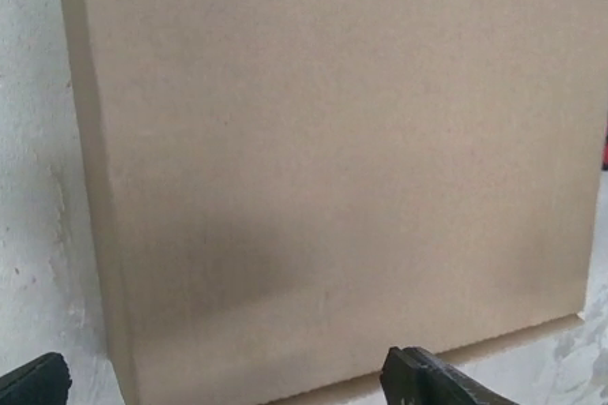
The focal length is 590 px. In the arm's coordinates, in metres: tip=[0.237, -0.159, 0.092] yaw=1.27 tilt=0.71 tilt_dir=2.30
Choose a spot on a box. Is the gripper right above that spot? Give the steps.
Box: pixel (344, 78)
Going straight down, the gripper lands at: (209, 329)
Offset right in the image ≈ 0.039 m
Offset up in the image ≈ 0.069 m
Image right, in the arm's axes = (cos(yaw), sin(yaw)) = (cos(1.27), sin(1.27)) = (0.296, 0.955)
Image up, in the arm's axes = (-sin(yaw), cos(yaw)) = (-0.955, 0.296)
Move = offset right × image right + offset up × image up = 0.039 × (0.296, 0.955) + 0.069 × (-0.955, 0.296) = (-0.054, 0.058) m
Goal = tip + move = (0.237, -0.159) + (-0.054, 0.058) = (0.183, -0.101) m
Distance to move = √((-0.054)² + 0.058²) = 0.079 m
Lined up (within 0.02 m)? 0.079 ≥ 0.02, so no
